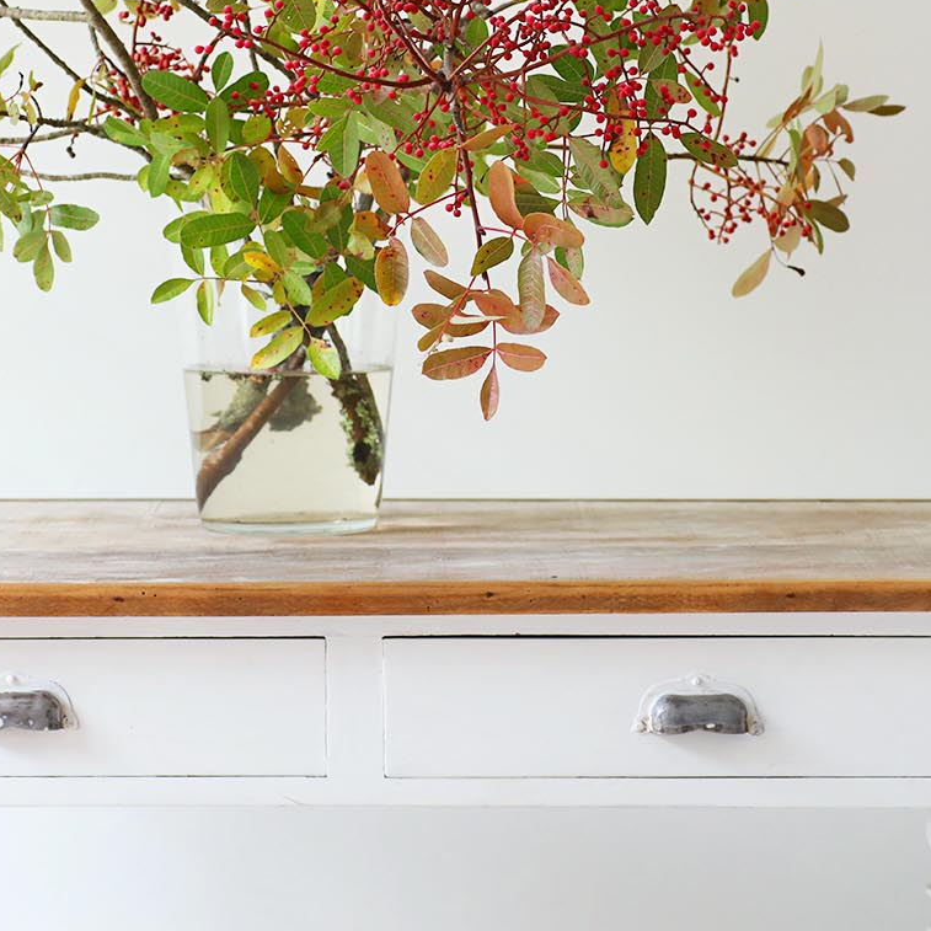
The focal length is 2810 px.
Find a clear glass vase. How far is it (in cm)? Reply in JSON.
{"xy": [288, 428], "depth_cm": 229.1}
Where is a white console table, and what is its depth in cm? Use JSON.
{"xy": [358, 672], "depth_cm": 214.1}
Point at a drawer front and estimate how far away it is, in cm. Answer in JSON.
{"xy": [626, 673], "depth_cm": 213.8}
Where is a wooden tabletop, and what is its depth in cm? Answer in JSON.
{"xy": [367, 566], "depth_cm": 218.0}
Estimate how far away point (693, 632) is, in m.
2.133
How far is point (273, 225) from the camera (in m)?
2.138
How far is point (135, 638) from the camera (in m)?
2.148
